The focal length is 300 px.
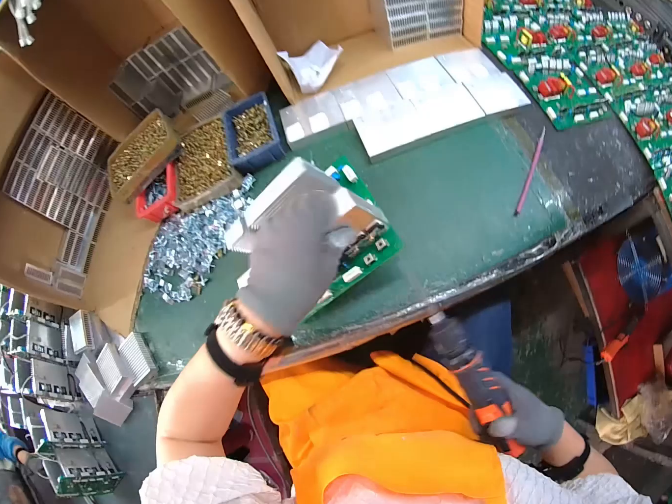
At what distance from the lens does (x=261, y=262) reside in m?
0.27

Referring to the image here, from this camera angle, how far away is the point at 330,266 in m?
0.30

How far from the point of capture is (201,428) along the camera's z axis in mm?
276

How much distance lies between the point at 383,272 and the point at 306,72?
403 millimetres

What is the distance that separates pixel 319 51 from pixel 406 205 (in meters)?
0.40

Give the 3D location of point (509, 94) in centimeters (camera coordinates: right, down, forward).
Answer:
(30.9, -27.3, 41.5)

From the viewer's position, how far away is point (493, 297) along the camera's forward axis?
3.379ft

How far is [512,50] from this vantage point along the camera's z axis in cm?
46.1

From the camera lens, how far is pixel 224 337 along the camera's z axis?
0.895ft

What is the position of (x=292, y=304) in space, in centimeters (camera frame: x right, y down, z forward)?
(-4.1, 4.9, 27.9)

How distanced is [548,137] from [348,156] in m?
0.36

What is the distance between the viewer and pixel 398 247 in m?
0.35

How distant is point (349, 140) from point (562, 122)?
406 mm

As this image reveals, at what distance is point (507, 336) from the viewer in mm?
487

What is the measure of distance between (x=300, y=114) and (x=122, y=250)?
48.6 centimetres

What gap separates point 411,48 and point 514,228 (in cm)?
40.7

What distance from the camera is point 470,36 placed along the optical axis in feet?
1.55

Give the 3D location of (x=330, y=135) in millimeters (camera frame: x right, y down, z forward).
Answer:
(-11, -203, 501)
